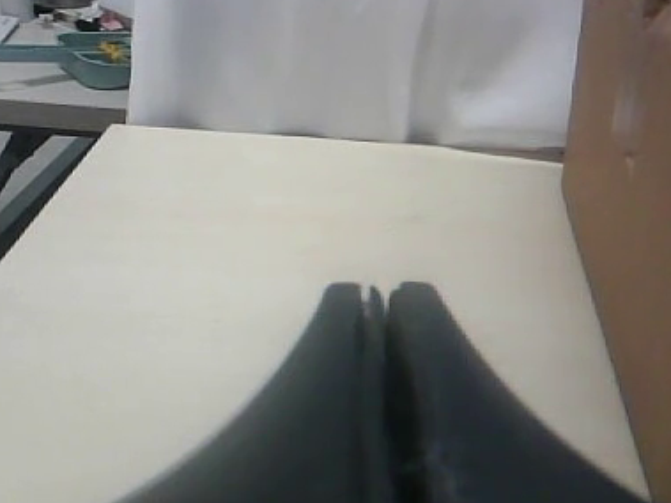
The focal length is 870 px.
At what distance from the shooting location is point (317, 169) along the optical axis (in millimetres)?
659

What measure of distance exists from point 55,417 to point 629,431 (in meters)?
0.269

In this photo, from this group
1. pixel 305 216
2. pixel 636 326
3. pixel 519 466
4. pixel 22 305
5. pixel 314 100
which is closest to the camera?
pixel 519 466

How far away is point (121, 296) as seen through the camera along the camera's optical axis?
1.683ft

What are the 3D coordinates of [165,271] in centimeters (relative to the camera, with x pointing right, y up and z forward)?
(-10.1, -1.1, 53.5)

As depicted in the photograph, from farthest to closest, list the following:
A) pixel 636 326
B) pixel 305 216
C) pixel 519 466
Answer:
pixel 305 216, pixel 636 326, pixel 519 466

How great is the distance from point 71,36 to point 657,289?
778 mm

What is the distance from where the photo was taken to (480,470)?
0.075 m

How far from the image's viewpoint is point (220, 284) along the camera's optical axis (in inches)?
20.64

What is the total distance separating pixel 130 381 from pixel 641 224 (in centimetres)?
26.1

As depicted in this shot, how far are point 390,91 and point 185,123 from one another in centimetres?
17.1

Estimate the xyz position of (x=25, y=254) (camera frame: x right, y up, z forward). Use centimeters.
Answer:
(-18.8, 0.0, 55.2)

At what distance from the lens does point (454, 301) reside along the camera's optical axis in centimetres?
49.7

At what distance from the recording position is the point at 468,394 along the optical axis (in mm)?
89

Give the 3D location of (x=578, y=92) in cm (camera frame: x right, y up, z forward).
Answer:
(15.8, 10.3, 55.2)

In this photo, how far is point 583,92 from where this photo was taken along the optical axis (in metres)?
0.529

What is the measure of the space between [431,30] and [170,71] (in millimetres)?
209

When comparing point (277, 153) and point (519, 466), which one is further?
point (277, 153)

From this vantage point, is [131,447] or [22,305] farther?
[22,305]

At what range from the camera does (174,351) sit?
47.0cm

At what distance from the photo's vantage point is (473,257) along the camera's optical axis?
0.550 m

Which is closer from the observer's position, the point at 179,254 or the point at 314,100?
the point at 179,254

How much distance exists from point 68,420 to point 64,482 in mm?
39
